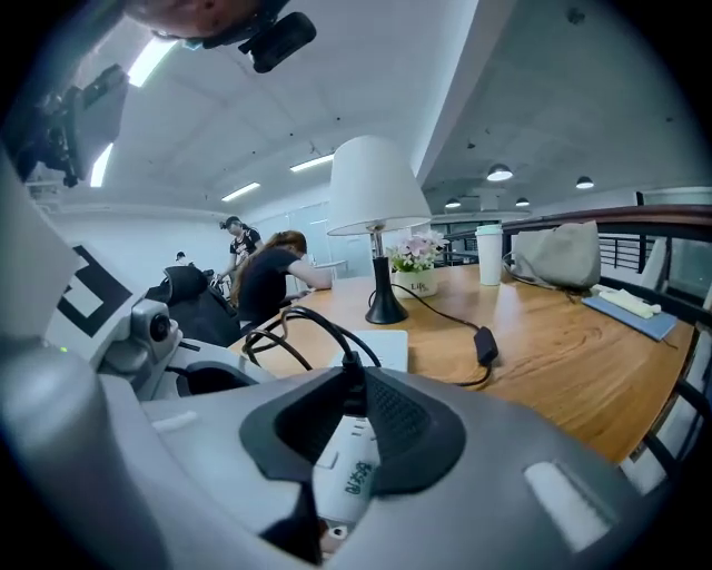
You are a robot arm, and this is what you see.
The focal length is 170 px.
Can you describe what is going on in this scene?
The view looks across a wooden table in a bright indoor space with white walls and ceiling lights. A lamp, a pot of flowers, a cup and a bag are on the table, with cables running across it. A person with long hair leans over the table's far side, and someone else stands further back.
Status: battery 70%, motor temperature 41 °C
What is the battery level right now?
The battery level is 70%.
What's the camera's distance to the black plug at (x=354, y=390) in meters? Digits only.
0.10
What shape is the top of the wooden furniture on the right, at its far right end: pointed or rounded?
Rounded at the corner
